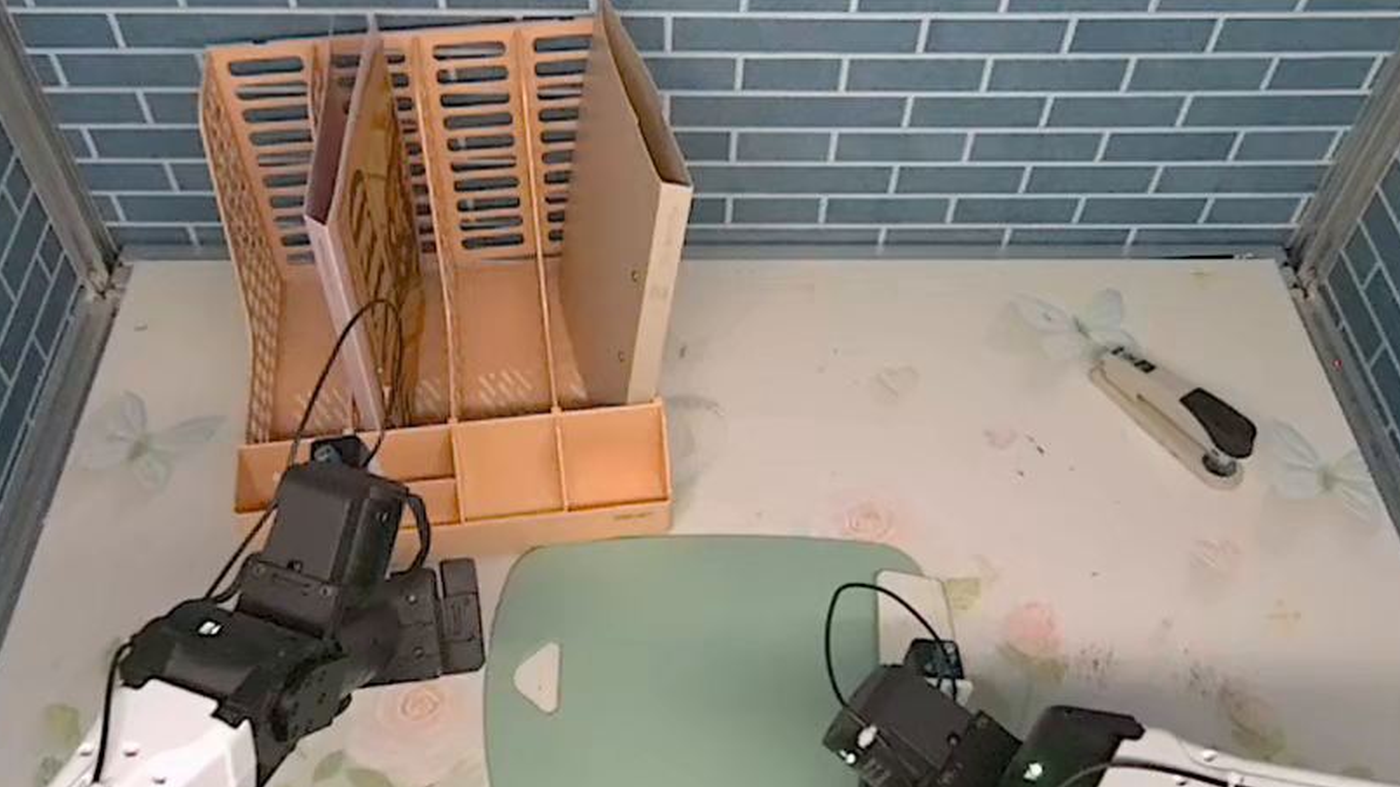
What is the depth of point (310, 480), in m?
0.638
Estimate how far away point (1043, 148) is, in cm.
117.8
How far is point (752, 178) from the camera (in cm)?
120.6
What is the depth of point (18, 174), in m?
1.145
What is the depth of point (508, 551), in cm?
101.8
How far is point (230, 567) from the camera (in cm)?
64.2
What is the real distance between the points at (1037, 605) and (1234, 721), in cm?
15.8
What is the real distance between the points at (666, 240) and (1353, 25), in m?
0.648
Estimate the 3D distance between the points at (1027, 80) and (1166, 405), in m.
0.307
